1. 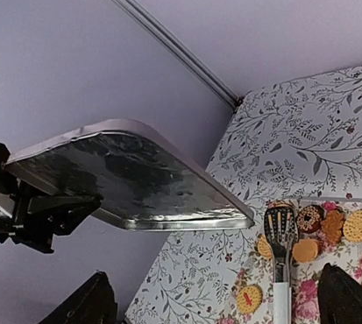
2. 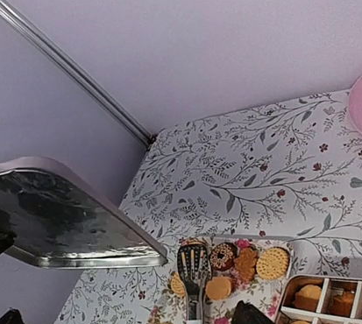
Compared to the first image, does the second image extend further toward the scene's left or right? right
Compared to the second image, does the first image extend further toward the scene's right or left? left
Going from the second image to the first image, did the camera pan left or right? left
